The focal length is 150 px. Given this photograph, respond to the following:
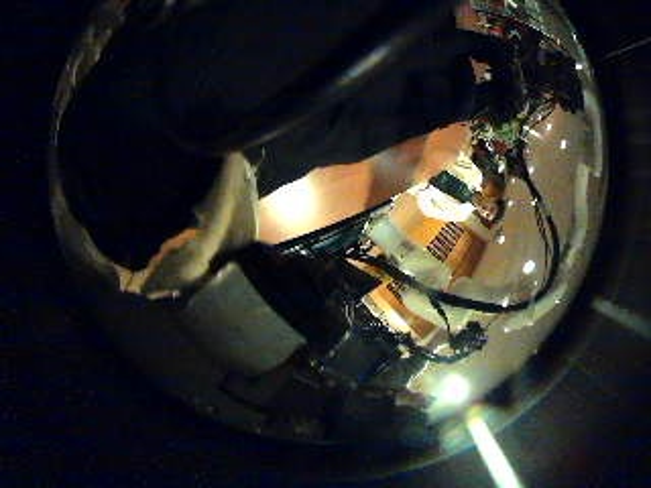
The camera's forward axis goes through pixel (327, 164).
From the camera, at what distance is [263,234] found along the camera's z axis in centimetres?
18.5

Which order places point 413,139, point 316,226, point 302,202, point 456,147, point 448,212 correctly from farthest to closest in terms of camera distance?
1. point 448,212
2. point 456,147
3. point 413,139
4. point 316,226
5. point 302,202

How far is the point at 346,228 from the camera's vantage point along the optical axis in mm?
423

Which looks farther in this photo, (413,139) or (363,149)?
(413,139)

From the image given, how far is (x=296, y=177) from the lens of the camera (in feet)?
0.52

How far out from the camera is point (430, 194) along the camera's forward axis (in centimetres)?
100.0

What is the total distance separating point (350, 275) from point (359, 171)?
0.46 metres

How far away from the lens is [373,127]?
0.597 feet

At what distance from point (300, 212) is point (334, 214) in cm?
7.2

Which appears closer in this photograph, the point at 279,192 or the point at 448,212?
the point at 279,192

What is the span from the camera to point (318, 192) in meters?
0.20

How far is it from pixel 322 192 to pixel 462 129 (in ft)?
2.15

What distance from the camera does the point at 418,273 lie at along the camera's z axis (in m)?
0.34

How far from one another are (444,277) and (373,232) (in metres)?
0.27

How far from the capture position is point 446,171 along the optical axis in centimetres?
100.5

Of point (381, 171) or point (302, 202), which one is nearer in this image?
point (302, 202)

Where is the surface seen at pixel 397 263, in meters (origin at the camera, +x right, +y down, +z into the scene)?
(0.214, 0.302, 0.394)

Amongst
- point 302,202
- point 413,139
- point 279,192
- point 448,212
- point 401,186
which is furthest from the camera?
point 448,212

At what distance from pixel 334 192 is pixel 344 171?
3.5 centimetres

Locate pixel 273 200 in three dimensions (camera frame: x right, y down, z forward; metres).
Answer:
(-0.062, 0.041, 0.168)

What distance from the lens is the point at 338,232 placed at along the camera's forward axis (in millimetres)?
409

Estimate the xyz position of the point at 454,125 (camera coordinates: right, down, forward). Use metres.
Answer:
(0.414, -0.129, 0.401)
